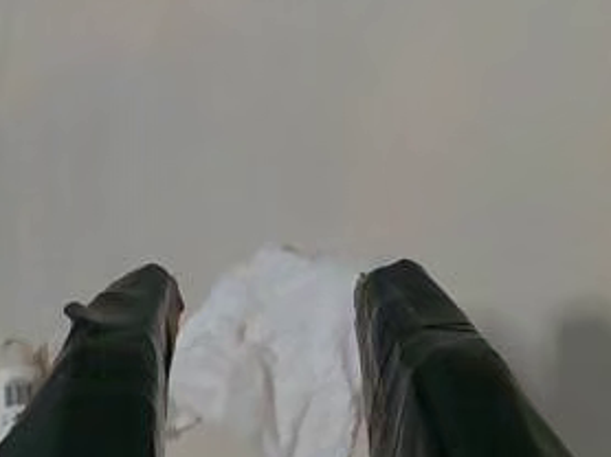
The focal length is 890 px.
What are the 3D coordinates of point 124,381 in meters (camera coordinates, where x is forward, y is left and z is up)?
(0.078, 0.016, -0.014)

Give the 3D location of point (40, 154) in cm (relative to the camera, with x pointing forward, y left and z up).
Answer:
(38.9, 12.0, 3.3)

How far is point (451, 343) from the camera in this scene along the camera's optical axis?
3.44 inches

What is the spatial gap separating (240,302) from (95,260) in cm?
11.6

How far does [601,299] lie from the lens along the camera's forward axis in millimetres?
152

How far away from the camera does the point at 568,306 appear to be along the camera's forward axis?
156mm

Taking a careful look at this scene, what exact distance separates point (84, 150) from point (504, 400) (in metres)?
0.291

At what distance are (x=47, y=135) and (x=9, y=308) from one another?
0.082m

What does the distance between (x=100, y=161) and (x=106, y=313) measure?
0.831 ft

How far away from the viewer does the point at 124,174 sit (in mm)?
314

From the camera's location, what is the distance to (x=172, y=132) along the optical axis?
289 millimetres

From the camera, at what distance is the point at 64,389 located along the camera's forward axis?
0.076 meters

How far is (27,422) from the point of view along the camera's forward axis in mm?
75

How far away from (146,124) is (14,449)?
0.241 metres

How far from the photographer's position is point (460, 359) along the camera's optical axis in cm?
8.4

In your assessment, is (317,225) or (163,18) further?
(163,18)

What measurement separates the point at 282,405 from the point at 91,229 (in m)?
0.153

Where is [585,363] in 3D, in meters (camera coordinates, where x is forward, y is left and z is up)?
(0.152, -0.044, -0.022)

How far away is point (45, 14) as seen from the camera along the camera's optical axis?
1.369 feet
